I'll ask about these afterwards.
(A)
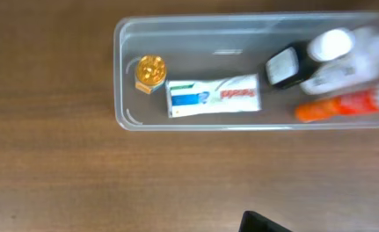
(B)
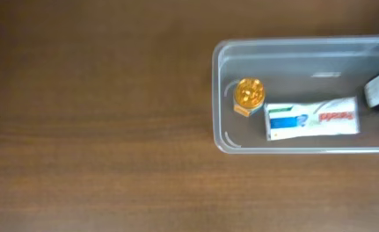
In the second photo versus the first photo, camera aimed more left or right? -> left
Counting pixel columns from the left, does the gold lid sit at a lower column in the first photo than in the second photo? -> yes
